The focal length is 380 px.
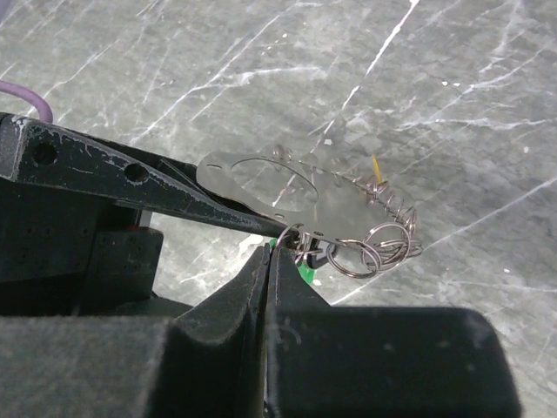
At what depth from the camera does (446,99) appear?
13.69 inches

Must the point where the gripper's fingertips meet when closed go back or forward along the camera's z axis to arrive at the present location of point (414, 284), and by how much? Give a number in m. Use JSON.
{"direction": "forward", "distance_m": 0.200}

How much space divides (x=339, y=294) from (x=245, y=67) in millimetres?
264

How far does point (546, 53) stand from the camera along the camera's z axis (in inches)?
12.67

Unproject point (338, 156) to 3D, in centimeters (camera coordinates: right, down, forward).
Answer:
(6.0, -5.3, 37.9)

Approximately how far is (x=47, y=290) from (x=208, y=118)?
299 millimetres

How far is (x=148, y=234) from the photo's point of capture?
20.4 centimetres

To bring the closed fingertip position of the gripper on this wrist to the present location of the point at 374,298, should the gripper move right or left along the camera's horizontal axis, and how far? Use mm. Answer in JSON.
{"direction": "right", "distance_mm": 94}

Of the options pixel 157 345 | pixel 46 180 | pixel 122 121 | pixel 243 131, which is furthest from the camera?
pixel 122 121

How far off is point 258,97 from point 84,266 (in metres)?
0.290

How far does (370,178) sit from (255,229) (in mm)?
223

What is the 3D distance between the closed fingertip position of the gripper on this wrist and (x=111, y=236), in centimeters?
8.4

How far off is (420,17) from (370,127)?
0.115 m

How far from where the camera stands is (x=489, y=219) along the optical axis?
1.086 ft

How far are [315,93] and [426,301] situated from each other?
232mm

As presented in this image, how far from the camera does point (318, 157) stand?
1.264 ft

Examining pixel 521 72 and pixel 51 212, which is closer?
pixel 51 212

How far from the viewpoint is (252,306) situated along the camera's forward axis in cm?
8.6

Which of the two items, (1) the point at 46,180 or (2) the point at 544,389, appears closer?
(1) the point at 46,180

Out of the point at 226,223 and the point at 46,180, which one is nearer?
the point at 46,180

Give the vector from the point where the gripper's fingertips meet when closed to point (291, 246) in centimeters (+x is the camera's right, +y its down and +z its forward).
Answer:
(0.8, 0.0, 3.2)

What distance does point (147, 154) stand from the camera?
0.185 metres

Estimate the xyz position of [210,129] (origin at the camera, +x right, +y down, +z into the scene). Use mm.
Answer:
(-77, -90, 429)

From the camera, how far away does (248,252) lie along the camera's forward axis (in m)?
0.407

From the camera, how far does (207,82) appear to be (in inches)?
17.06

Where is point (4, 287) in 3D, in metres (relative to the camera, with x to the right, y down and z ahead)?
(-0.107, 0.031, 0.150)

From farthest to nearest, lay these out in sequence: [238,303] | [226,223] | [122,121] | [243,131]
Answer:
[122,121]
[243,131]
[226,223]
[238,303]
